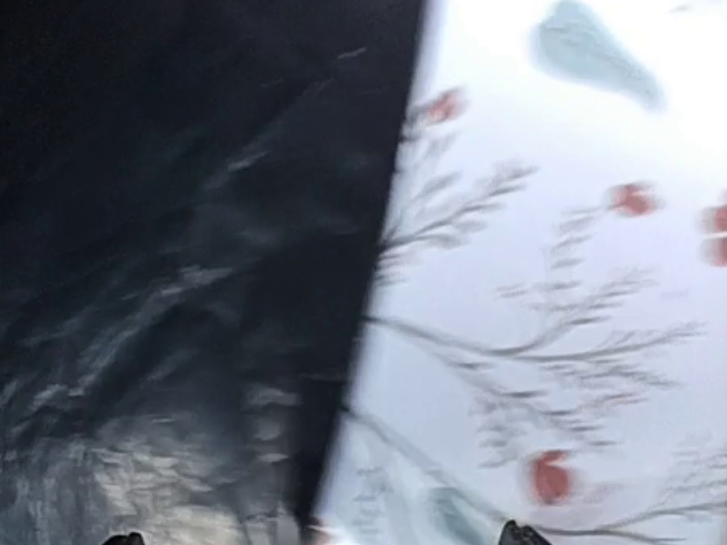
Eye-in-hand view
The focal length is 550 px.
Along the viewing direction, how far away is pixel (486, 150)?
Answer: around 0.103 m
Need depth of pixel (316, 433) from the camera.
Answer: around 0.110 m
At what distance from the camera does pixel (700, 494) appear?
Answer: around 0.085 m
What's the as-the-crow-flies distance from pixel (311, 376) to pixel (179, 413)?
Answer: around 0.036 m
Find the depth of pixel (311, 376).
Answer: around 0.111 m
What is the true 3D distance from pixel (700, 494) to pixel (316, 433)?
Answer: around 0.079 m
